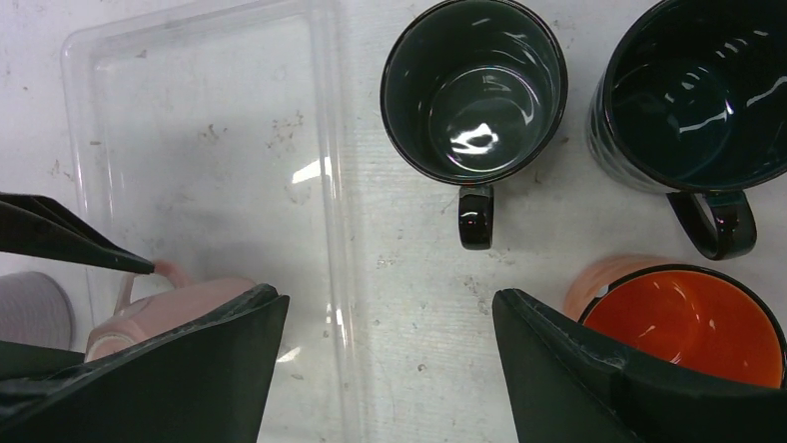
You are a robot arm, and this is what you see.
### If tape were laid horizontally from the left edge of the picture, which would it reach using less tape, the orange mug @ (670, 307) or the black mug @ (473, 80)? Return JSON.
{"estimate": "the black mug"}

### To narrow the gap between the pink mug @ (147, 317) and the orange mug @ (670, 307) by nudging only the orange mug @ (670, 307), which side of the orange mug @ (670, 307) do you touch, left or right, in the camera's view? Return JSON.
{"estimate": "right"}

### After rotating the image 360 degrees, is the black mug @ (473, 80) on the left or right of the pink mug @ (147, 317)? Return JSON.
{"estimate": "right"}

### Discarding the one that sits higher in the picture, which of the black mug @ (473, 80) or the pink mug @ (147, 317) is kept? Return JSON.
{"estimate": "the pink mug"}

